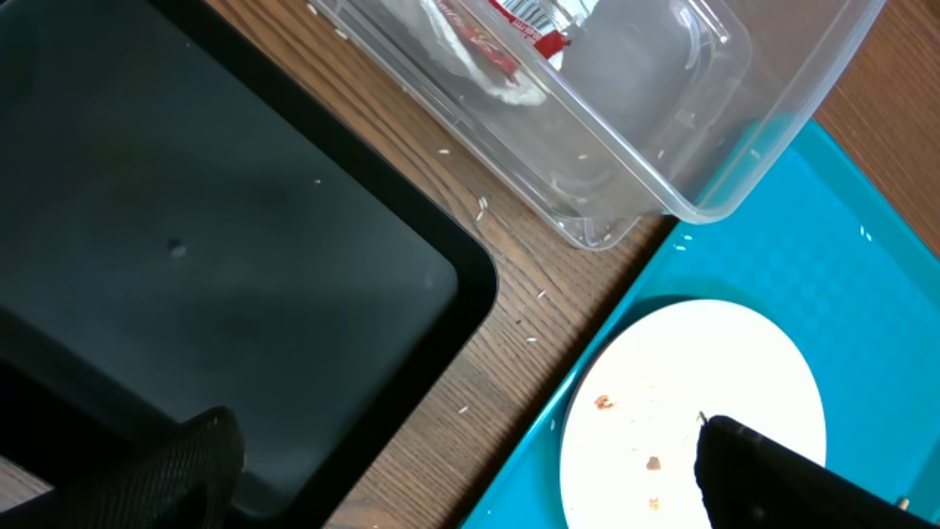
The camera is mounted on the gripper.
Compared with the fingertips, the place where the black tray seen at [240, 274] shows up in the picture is higher.
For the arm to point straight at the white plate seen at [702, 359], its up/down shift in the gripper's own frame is 0.115 m down.
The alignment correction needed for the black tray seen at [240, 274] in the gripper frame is 0.116 m left and 0.036 m down.
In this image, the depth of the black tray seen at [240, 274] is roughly 0.238 m.
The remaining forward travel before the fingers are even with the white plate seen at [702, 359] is 0.176 m.
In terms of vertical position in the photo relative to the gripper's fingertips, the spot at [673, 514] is further down.
